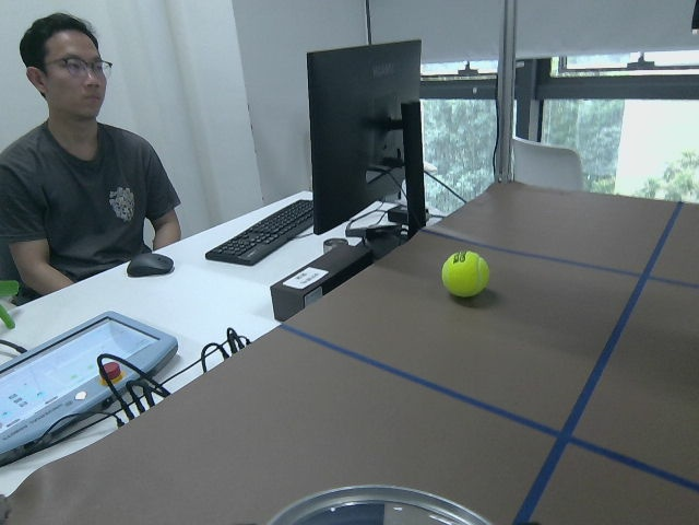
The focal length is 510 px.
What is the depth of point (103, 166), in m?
1.413
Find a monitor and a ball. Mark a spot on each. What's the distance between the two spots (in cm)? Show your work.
Monitor: pixel (365, 86), depth ≈ 97.6 cm
Ball: pixel (464, 270), depth ≈ 73.6 cm
Gap in the image plane ≈ 37.6 cm
Depth gap = 97.6 − 73.6 = 24.0 cm
Total distance = √(gap in the image plane² + depth gap²) = √(37.6² + 24.0²) = 44.6 cm
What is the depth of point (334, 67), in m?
0.869
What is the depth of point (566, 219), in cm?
101.6
